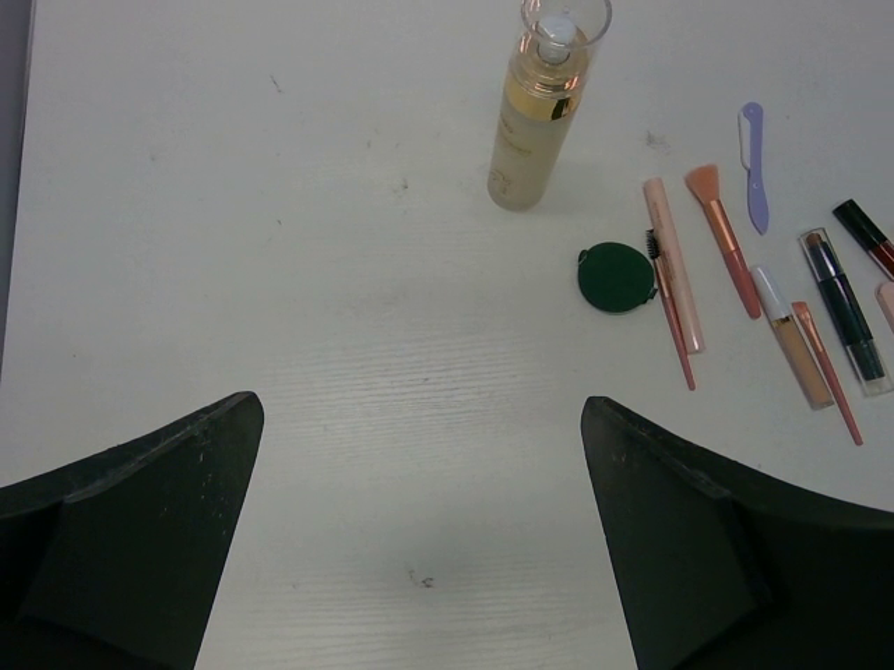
Question: If the dark green round disc were removed, would the number of items to the left of the gripper, from the camera's view, go down?
Answer: no

Question: Under the rule 'ignore the dark green round disc unless it is the farther of it and the bottle seen at 551,62 from the lens', is the dark green round disc ignored?
Answer: no

Question: Comparing closeness to the camera, which of these claims is a mistake: the bottle seen at 551,62 is nearer or the dark green round disc is nearer?
Answer: the dark green round disc is nearer

